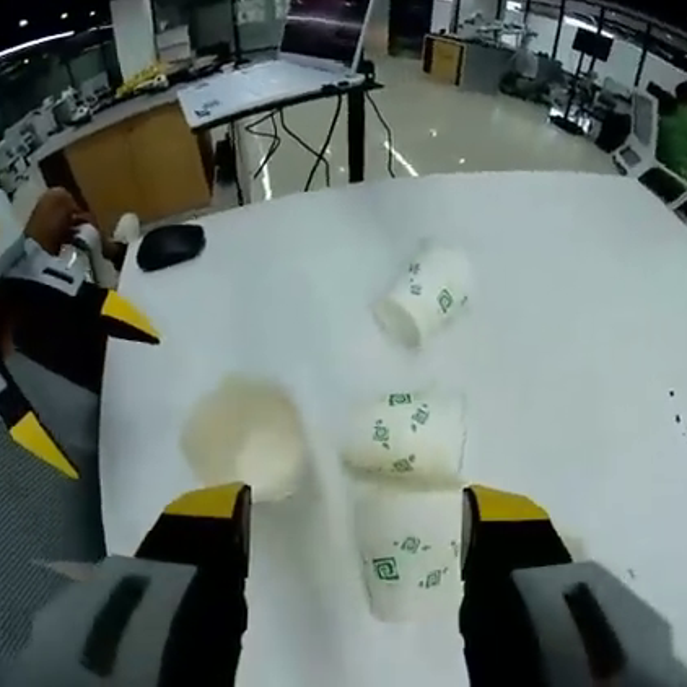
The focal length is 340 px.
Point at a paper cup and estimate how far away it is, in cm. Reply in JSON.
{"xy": [425, 300], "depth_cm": 28.3}
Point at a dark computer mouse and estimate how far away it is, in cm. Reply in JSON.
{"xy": [168, 246], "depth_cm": 38.4}
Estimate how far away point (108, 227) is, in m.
1.56
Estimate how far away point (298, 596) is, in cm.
18.4
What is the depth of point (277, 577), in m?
0.19
